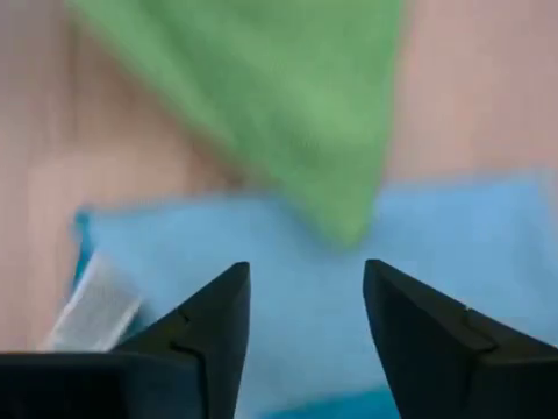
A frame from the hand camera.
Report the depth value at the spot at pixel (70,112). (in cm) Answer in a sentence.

Looking through the camera, the spot at pixel (70,112) is about 16.4 centimeters away.

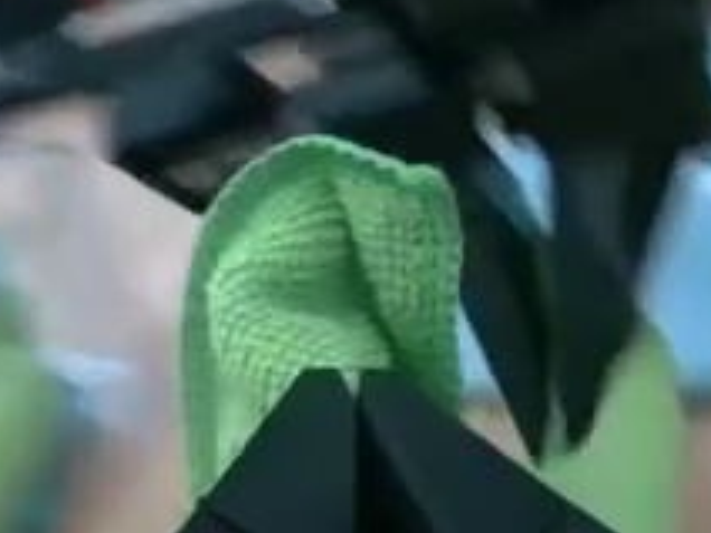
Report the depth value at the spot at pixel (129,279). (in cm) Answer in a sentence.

Looking through the camera, the spot at pixel (129,279) is about 52.5 centimeters away.

